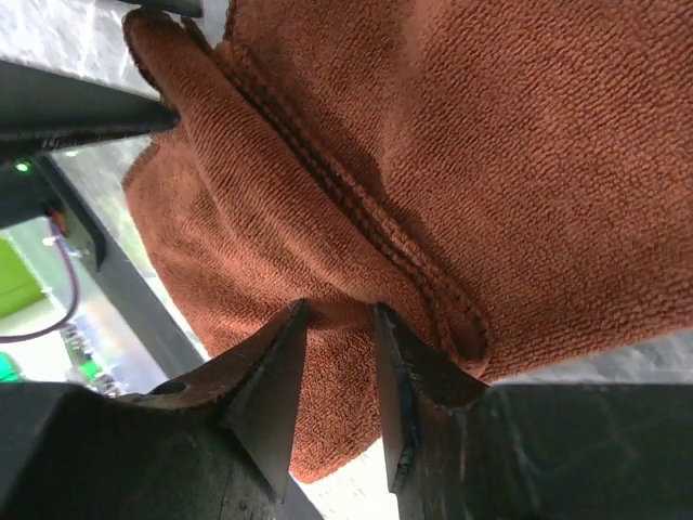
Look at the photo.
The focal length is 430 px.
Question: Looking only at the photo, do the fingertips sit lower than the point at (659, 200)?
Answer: Yes

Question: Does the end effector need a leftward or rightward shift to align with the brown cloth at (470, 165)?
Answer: Right

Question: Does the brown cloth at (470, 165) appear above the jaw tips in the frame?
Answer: Yes

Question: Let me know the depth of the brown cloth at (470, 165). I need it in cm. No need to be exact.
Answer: 11cm

